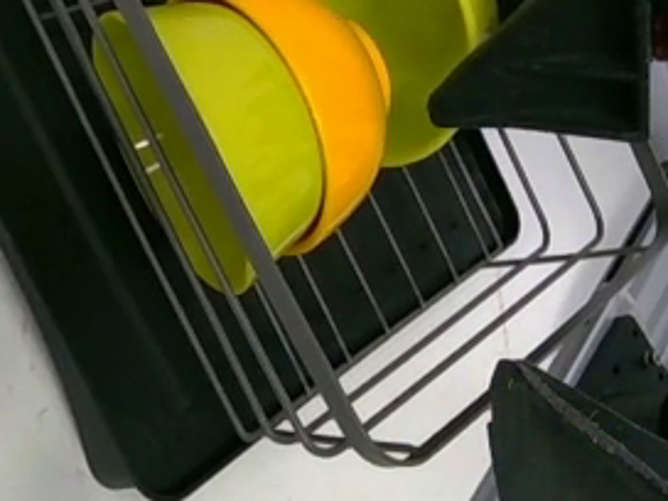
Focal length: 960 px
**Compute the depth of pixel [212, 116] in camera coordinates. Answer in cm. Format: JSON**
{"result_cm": 30.7}

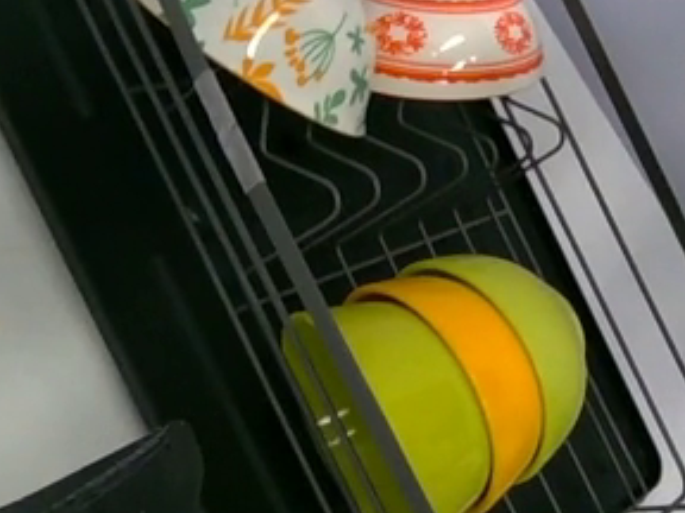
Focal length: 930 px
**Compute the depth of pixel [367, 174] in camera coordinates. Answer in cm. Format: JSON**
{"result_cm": 40.8}

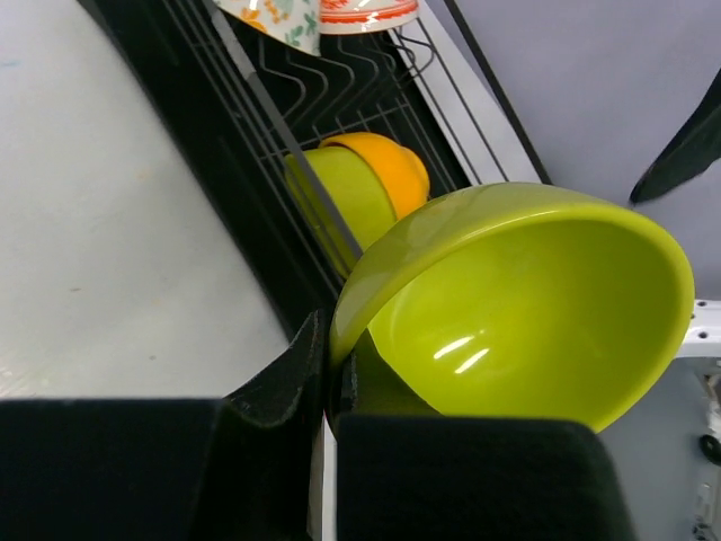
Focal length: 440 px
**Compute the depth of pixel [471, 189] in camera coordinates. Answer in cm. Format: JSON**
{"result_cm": 12.9}

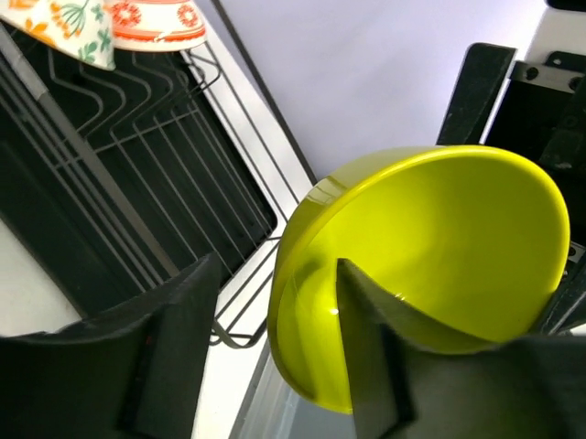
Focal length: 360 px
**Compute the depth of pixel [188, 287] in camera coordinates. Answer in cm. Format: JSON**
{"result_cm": 10.7}

